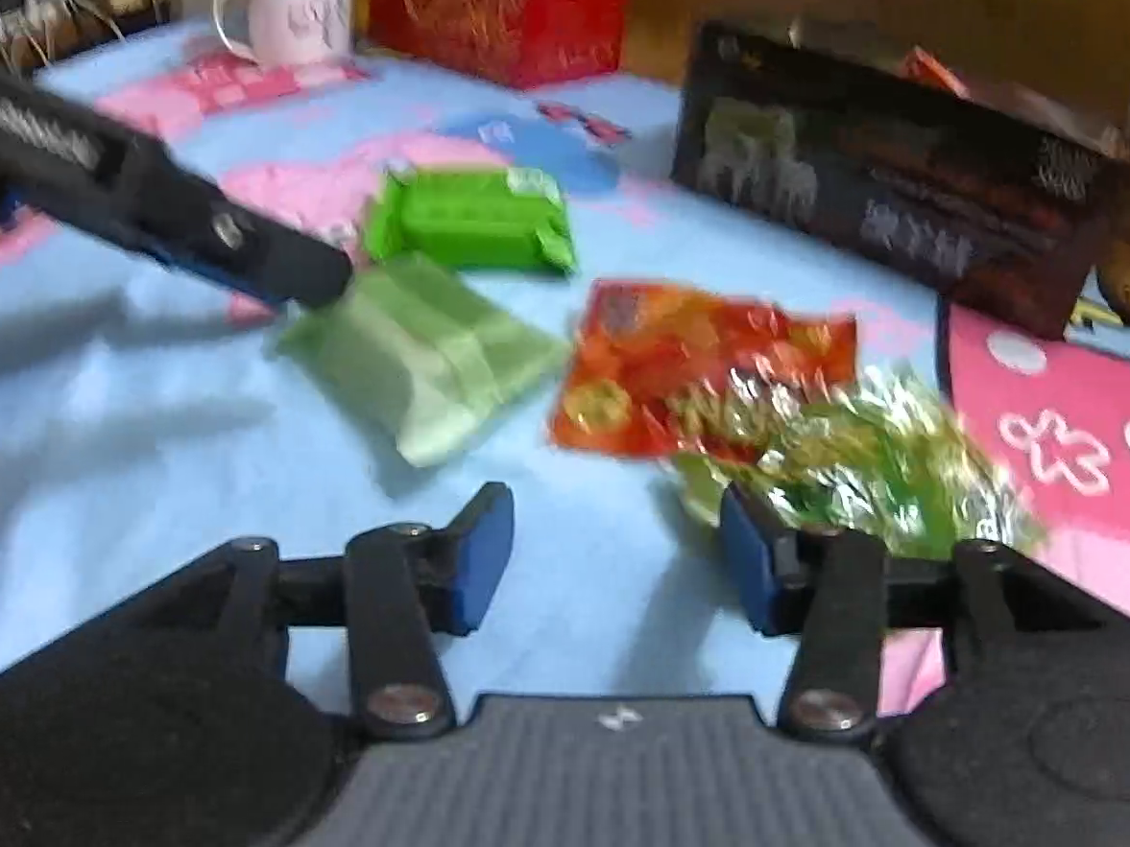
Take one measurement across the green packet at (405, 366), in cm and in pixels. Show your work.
Real span ≈ 5.2 cm
Edges: (356, 418), (476, 293)
Span in the image = √((476 - 356)² + (418 - 293)²) = 173 px
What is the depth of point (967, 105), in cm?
24.4
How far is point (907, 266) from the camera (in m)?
0.28
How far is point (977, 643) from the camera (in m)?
0.06
